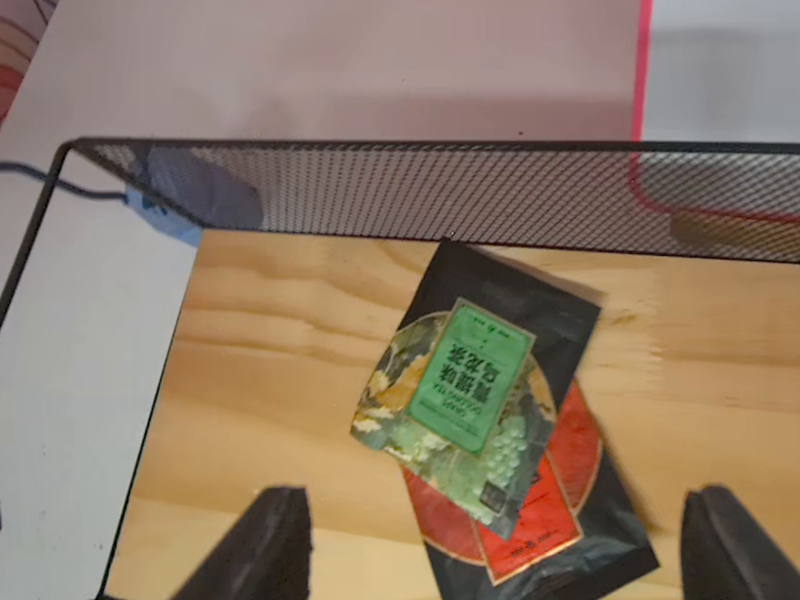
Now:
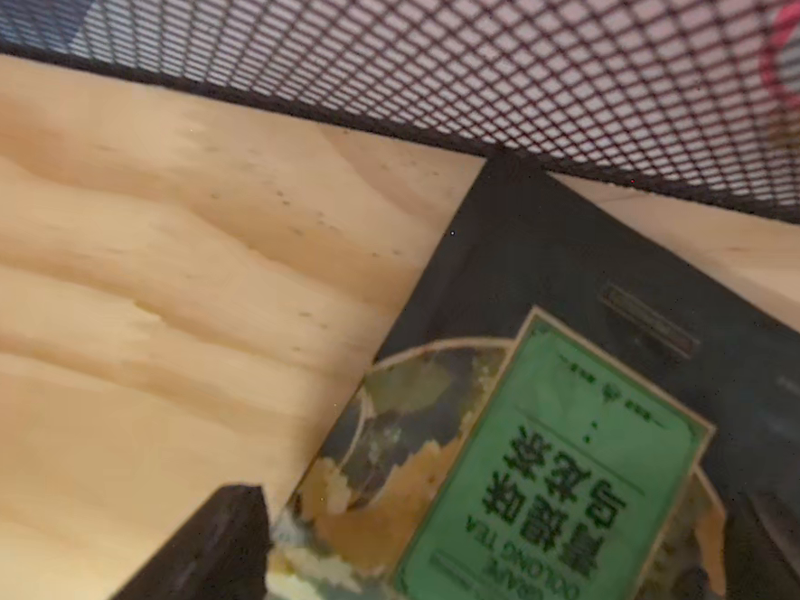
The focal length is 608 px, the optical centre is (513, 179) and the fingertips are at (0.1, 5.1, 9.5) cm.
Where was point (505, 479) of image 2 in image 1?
[448, 366]
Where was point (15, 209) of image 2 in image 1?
[257, 291]
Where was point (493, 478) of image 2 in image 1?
[443, 366]
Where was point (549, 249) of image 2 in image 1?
[464, 274]
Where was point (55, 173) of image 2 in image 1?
[272, 274]
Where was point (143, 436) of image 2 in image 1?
[308, 375]
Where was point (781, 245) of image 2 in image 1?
[566, 260]
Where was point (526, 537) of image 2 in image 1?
[458, 388]
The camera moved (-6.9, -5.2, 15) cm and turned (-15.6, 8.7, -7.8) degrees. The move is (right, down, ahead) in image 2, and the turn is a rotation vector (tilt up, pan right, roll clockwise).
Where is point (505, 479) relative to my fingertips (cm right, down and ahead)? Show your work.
Same point in image 1: (448, 366)
Lens distortion: small
With the camera's turn undone = (448, 366) rotated by (15.6, -8.7, 7.8) degrees = (343, 181)
Parallax in y = 181 − 479 = -298 px
Pixels from centre = 181 − 179 = 2 px
Depth = (focal length × move down − pixels from centre × move ahead) / parallax = (608 × (-5.2) − 2 × 15) / (-298) = (-3161.6 − 30) / (-298) = -3191.6 / (-298) = 10.7 cm
Right of the camera ≈ -0.1 cm
Down from the camera ≈ 4.9 cm
Offset = (right, down, depth) − fingertips = (-0.1, 4.9, 10.7) − (0.1, 5.1, 9.5) = (-0.2, -0.2, 1.2) cm
Between the fingers? maybe
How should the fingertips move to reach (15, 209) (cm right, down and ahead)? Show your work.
Same point in image 1: (257, 291)
Lens distortion: small, but non-square pixels can throw off triangulation
Depth ≈ 11.5 cm
Right of the camera = (x − centre x) × depth / focal length = (15 − 513) × 11.5 / 608 = -9.4 cm
Down from the camera = (y − centre y) × depth / focal length = (209 − 179) × 11.5 / 608 = 0.6 cm
Offset = (right, down, depth) − fingertips = (-9.4, 0.6, 11.5) − (0.1, 5.1, 9.5) = (-9.5, -4.5, 2.0) cm
Between the fingers? no
